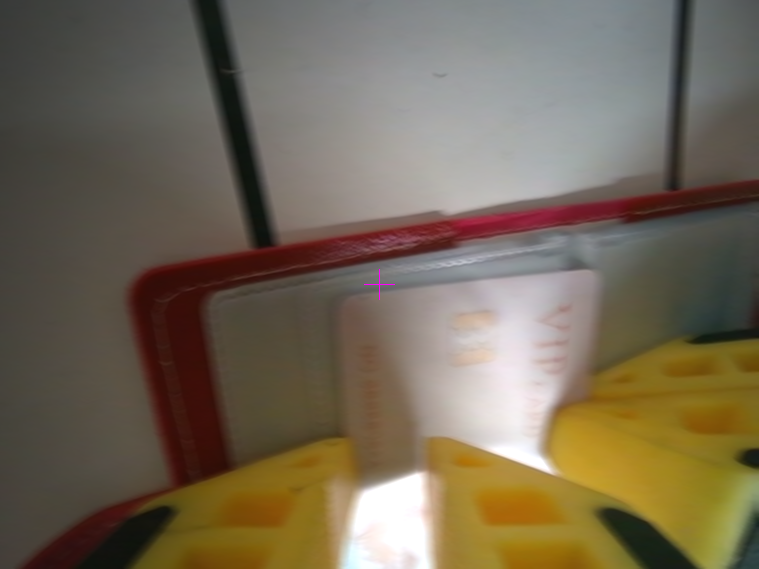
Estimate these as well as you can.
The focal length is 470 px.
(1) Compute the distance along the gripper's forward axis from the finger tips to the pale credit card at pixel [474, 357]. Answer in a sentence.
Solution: It's 0.9 cm.
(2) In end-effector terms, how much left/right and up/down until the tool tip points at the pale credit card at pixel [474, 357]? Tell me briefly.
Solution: Approximately 1.8 cm right and 1.8 cm up.
